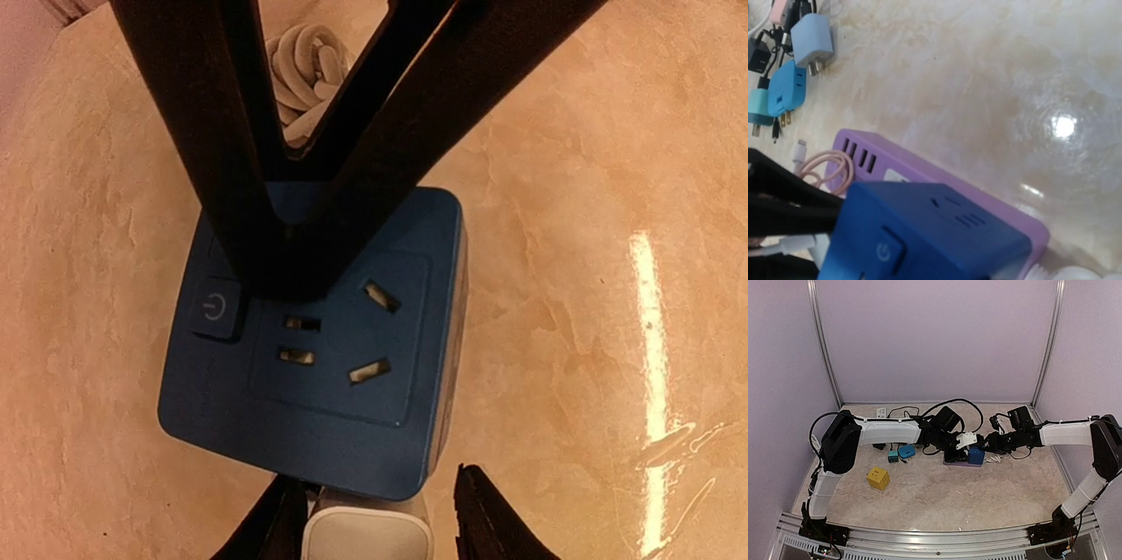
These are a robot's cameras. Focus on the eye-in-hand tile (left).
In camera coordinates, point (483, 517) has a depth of 6.9 cm.
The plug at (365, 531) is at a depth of 7.3 cm.
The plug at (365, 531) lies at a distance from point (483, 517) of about 2.4 cm.
